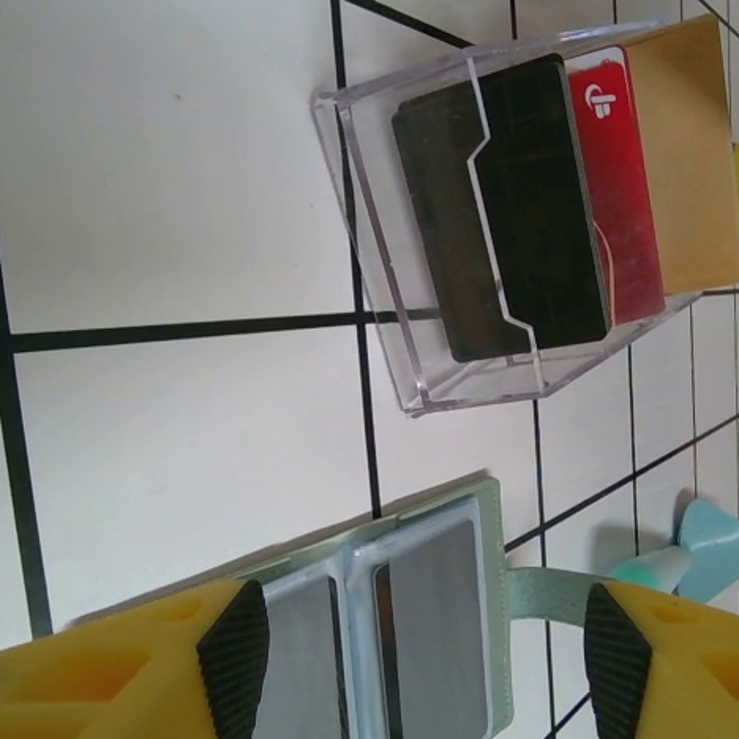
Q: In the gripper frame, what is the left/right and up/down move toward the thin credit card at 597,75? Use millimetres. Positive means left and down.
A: -55, -72
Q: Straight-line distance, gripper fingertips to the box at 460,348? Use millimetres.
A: 136
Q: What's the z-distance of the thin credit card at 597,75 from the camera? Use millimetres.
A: 196
